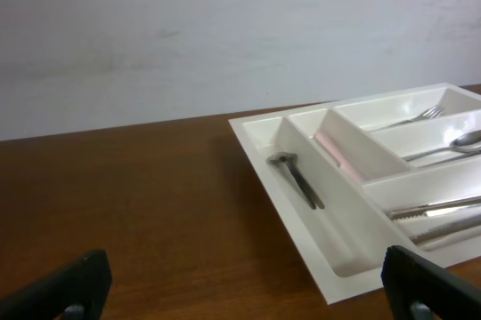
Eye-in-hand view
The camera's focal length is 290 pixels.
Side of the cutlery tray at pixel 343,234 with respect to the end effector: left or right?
right
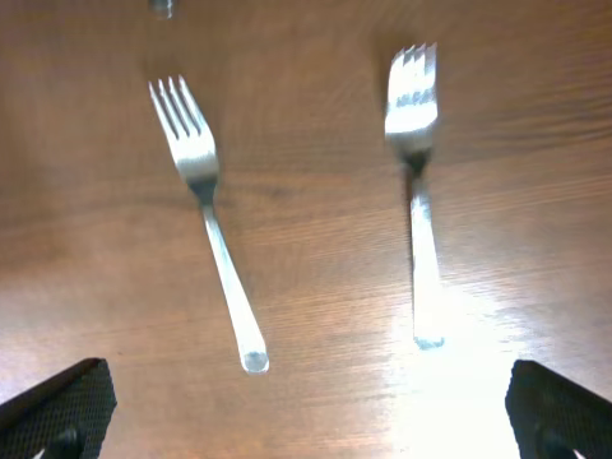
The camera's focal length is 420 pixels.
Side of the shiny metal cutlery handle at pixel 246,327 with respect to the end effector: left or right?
left
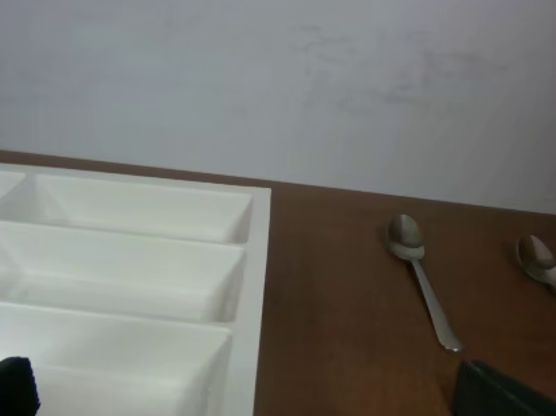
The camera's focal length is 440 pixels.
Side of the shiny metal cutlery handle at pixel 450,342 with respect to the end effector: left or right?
right
